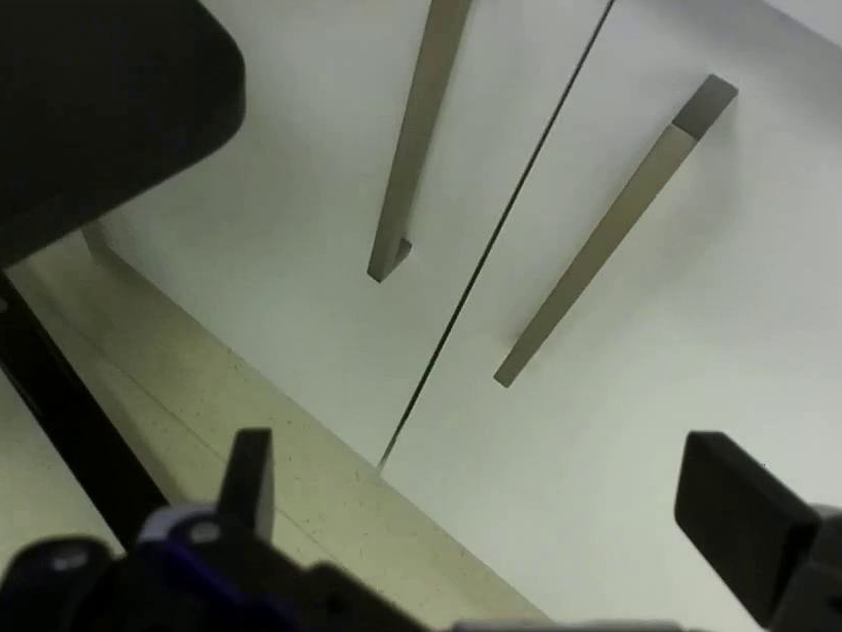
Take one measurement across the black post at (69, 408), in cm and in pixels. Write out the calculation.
Physical size ≈ 8.1 cm
Edges: (41, 428), (91, 394)
Apparent size = sqrt((91 - 41)^2 + (428 - 394)^2) = 60 px
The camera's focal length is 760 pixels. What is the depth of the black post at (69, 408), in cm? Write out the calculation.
Depth = focal length * physical size / apparent size = 760 * 8.1 / 60 = 102.6 cm
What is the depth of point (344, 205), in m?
0.538
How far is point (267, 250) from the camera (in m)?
0.699
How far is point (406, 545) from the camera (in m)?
1.056
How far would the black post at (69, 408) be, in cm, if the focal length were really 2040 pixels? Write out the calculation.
Depth = focal length * physical size / apparent size = 2040 * 8.1 / 60 = 275.4 cm
